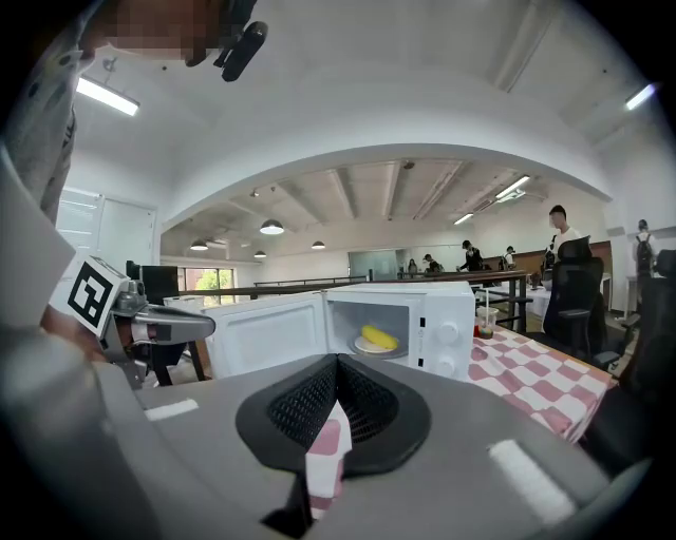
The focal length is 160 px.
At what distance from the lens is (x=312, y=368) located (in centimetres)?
8.4

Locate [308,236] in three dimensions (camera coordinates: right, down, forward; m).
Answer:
(-1.087, -1.270, 5.591)

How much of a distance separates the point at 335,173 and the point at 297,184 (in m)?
1.045

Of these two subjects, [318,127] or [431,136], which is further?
[318,127]

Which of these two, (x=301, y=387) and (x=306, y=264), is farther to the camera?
(x=306, y=264)

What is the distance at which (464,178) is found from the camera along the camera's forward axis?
3.193m

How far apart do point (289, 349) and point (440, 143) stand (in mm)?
1876

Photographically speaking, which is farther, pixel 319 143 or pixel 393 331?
pixel 319 143

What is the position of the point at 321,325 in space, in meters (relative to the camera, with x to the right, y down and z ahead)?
(-0.061, 0.184, 0.533)

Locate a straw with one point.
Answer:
(487, 299)

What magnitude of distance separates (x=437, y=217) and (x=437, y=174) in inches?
78.82

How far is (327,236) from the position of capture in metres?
5.563

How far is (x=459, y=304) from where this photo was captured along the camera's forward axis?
0.259 m

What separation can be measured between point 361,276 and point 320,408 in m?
5.367

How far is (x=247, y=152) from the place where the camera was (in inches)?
56.97

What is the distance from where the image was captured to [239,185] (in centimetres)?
152.1

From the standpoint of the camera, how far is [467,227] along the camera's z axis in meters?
4.735

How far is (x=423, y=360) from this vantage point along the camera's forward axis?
0.323m
